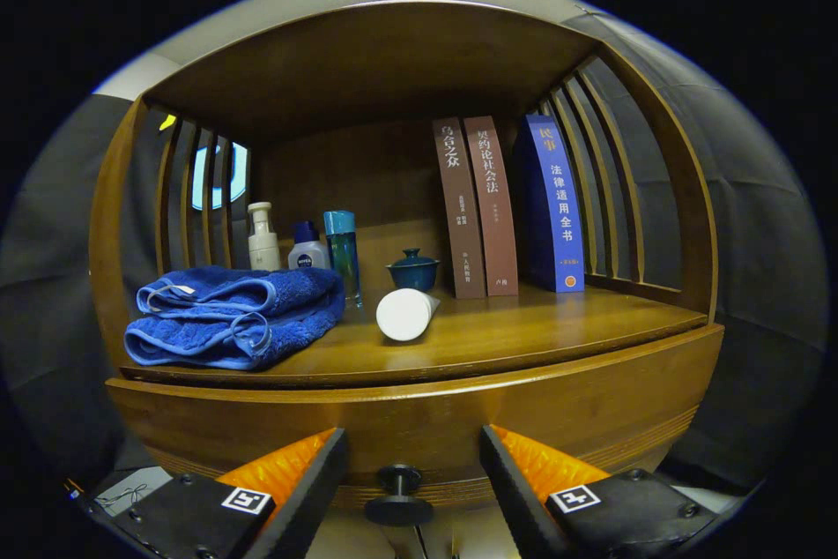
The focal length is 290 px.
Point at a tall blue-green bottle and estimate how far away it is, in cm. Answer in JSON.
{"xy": [343, 250], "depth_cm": 35.5}
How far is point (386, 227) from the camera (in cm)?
47.5
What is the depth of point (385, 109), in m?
0.373
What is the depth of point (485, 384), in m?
0.134
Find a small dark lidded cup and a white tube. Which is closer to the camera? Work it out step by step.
Small dark lidded cup: at (413, 270), depth: about 36.6 cm
White tube: at (405, 313), depth: about 20.0 cm
Compare the depths: 20.0 < 36.6
Closer to the camera: white tube
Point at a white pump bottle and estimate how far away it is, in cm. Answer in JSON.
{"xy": [263, 237], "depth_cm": 35.5}
